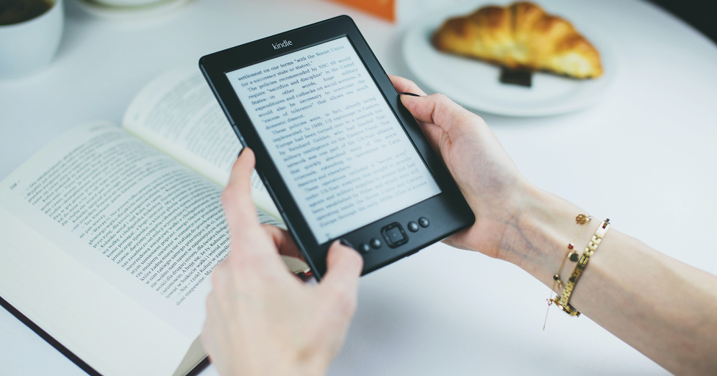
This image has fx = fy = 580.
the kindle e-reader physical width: 0.094 meters
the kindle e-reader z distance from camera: 0.336 meters
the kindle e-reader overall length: 0.155 meters
